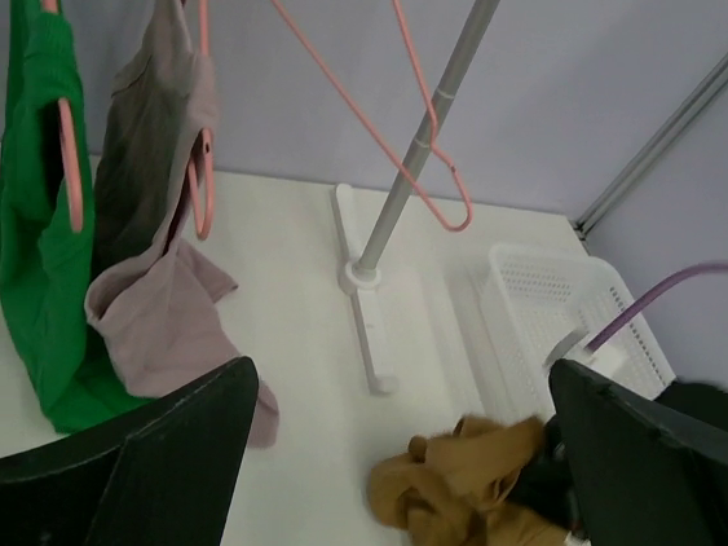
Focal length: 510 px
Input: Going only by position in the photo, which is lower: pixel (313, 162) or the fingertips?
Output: the fingertips
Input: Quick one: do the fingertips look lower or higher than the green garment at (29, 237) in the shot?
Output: lower
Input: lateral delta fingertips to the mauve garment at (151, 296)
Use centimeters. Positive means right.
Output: -21.2
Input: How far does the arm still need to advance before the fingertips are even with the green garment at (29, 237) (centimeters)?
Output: 20.1
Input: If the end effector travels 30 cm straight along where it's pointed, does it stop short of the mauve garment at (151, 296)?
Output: no
